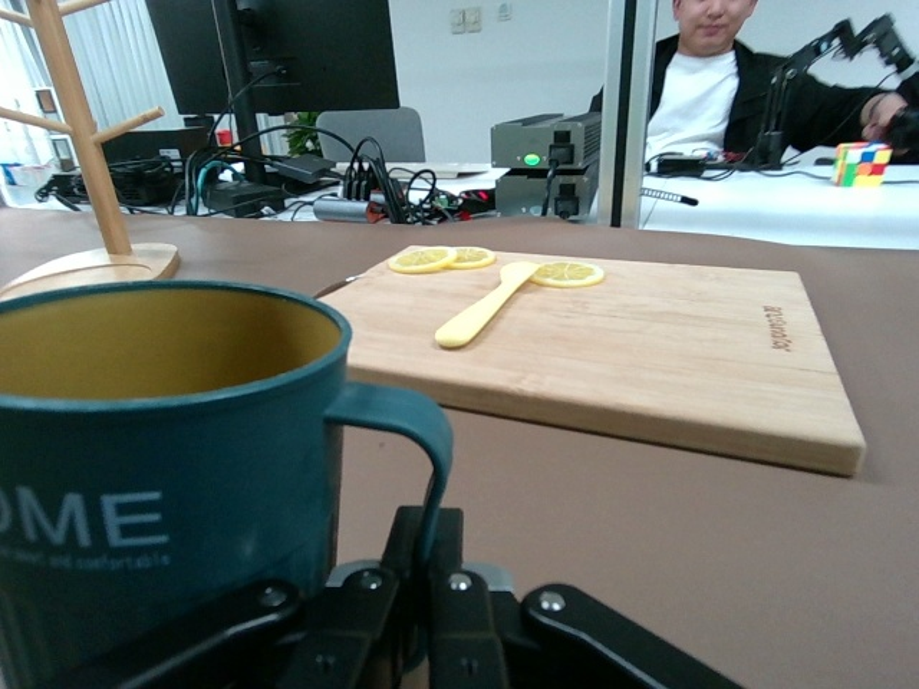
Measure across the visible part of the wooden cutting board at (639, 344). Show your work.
Physical size: about 32.4 cm
Endpoints: (332, 293), (839, 377)
Size in pixels = sqrt((839 - 332)^2 + (377 - 293)^2) = 514 px
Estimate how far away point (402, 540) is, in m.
0.14
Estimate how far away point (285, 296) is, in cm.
13.6
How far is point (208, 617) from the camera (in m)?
0.10
